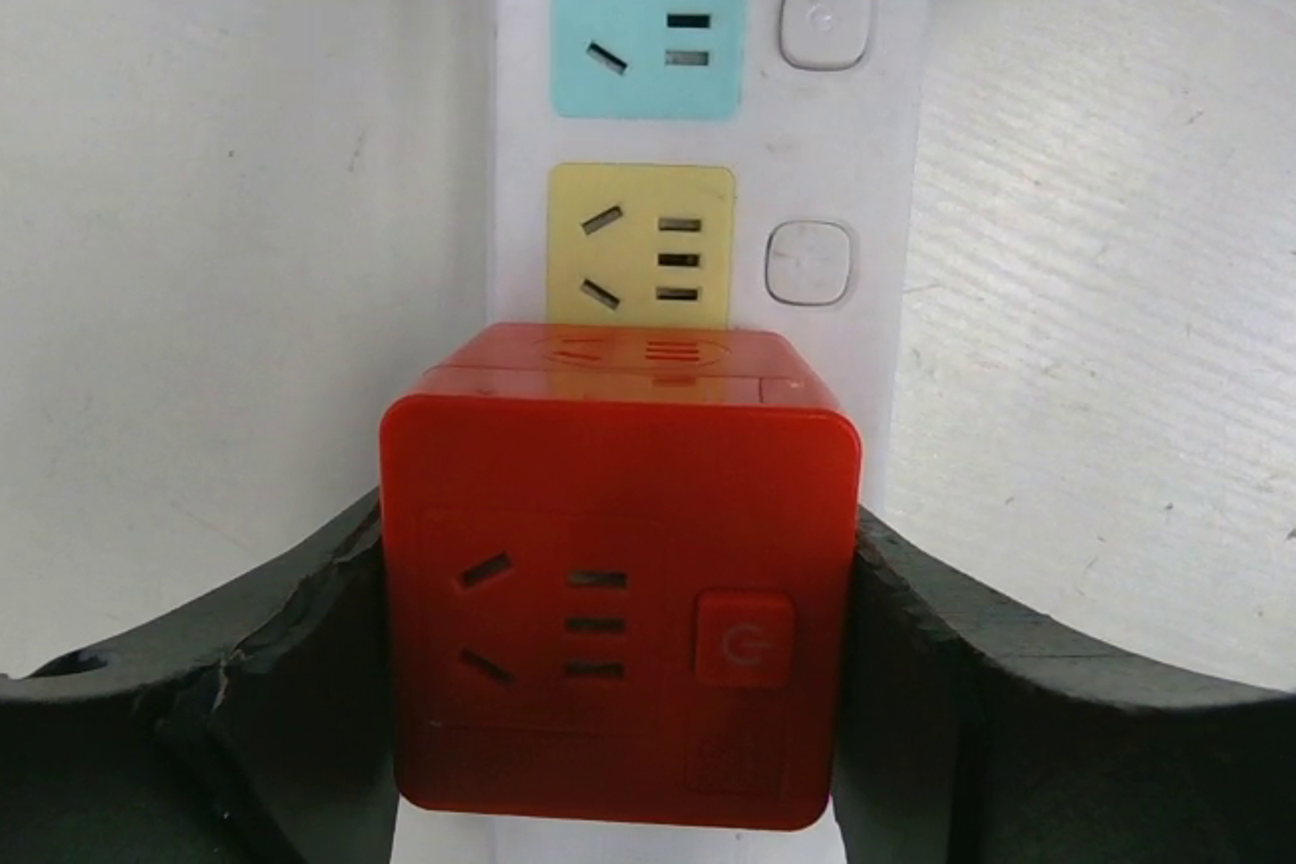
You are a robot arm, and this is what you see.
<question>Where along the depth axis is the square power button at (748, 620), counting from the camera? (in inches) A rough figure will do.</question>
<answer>4</answer>
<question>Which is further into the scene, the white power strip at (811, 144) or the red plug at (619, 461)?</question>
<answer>white power strip</answer>
